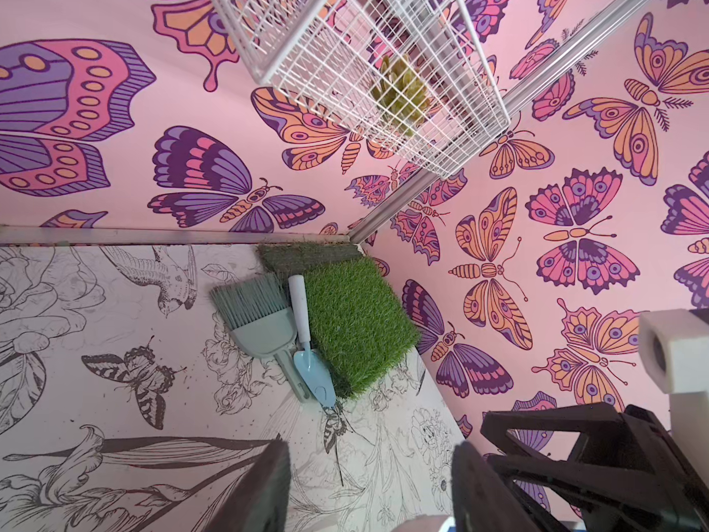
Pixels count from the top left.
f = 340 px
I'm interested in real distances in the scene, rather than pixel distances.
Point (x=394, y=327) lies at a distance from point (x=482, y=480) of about sixty-seven centimetres.
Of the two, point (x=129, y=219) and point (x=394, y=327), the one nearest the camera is point (x=129, y=219).
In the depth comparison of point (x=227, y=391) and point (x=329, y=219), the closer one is point (x=227, y=391).
